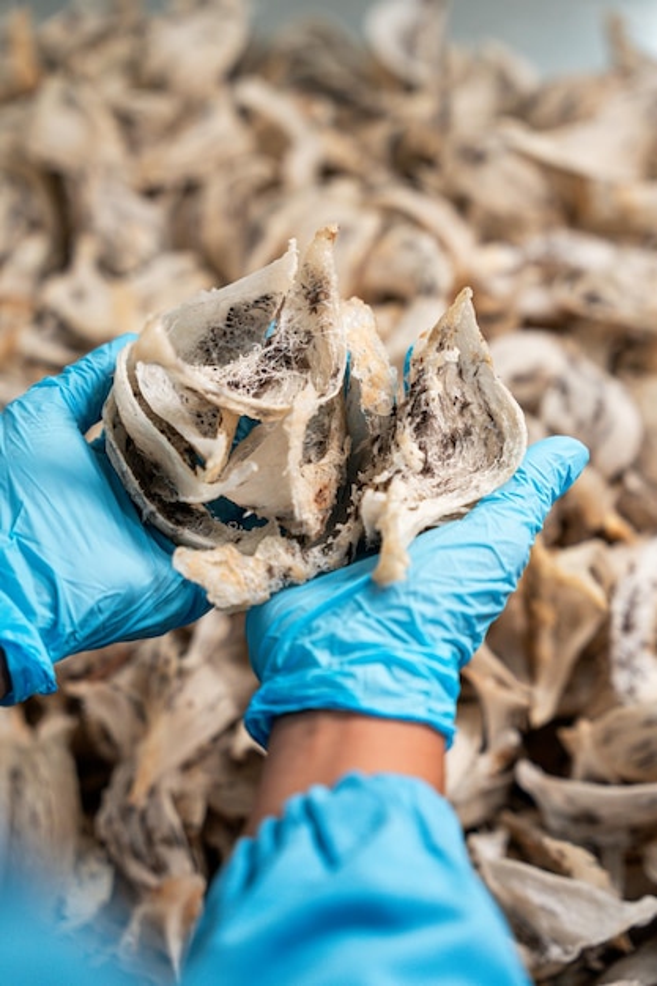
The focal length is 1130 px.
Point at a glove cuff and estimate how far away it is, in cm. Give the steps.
Pixel: (358, 696)
Opposite edges: (251, 700), (457, 693)
Span in the image = √((457 − 251)² + (700 − 693)²) = 206 px
Physical span ≈ 6.8 cm
Distance from the camera = focal length × physical span / span in the image = 1130 × 6.8 / 206 = 37.3 cm
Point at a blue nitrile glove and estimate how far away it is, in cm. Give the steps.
Pixel: (404, 615)
Opposite edges: (249, 728), (586, 460)
Span in the image = √((586 − 249)² + (728 − 460)²) = 431 px
Physical span ≈ 15.3 cm
Distance from the camera = focal length × physical span / span in the image = 1130 × 15.3 / 431 = 40.1 cm
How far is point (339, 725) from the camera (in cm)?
36.6
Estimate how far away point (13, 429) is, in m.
0.472
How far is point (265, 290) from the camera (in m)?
0.426
